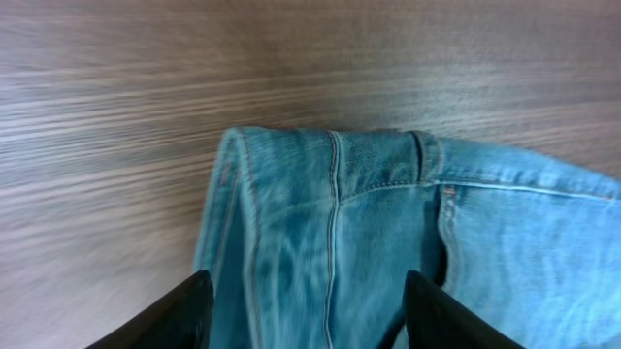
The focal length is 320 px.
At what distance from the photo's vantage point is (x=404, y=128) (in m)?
0.152

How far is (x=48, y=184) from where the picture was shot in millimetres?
105

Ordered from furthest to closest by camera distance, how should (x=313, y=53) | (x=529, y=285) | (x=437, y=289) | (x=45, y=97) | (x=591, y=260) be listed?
(x=591, y=260)
(x=529, y=285)
(x=313, y=53)
(x=45, y=97)
(x=437, y=289)

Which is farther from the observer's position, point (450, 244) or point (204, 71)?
point (450, 244)

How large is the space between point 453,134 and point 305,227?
95 millimetres

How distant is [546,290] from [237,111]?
0.722ft

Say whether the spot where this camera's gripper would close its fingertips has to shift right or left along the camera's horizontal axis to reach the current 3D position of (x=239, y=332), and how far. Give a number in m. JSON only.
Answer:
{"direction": "left", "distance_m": 0.028}

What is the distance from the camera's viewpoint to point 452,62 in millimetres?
156

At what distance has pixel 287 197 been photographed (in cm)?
12.3

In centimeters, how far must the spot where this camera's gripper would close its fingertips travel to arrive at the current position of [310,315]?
5.0

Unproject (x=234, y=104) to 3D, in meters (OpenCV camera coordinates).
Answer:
(-0.030, -0.028, 0.122)

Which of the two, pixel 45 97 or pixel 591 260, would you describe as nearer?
pixel 45 97

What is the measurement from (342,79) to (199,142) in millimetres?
65

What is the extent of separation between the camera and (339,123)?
139mm

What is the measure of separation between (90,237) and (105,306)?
1.10 inches

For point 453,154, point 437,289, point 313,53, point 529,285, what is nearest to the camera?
point 437,289

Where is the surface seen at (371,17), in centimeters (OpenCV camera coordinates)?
(2.6, -6.9, 13.6)

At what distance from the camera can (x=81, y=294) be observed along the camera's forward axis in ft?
0.373

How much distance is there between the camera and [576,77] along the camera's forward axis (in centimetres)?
19.1

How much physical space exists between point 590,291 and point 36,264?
317 mm

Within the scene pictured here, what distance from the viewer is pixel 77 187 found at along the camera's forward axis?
4.25 inches

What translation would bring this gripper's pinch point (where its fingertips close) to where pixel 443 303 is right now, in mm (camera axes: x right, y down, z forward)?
(31, -5, -25)

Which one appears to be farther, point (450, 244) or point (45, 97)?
point (450, 244)

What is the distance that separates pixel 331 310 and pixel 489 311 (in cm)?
10.4

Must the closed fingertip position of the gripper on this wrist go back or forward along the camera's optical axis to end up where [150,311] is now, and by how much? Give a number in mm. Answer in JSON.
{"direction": "back", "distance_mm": 27}

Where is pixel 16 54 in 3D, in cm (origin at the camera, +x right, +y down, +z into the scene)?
(-9.1, -3.7, 9.6)

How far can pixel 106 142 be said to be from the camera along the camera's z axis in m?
0.109
